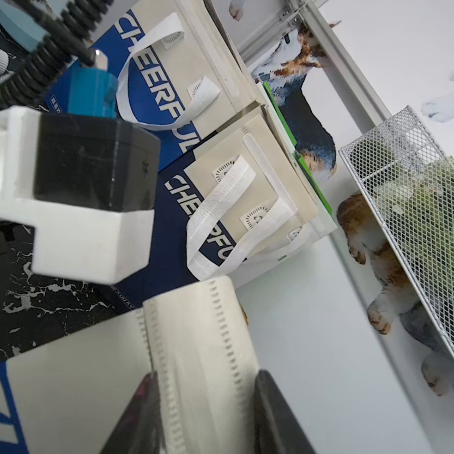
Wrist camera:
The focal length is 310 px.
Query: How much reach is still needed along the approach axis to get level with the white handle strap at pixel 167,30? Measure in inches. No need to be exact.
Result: Still 15 in.
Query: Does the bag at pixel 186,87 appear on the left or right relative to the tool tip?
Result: Left, I think.
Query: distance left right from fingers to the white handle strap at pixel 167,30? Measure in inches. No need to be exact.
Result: Looks like 2 in left.
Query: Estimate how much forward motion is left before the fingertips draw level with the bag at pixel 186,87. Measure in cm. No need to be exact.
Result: Close to 36 cm.
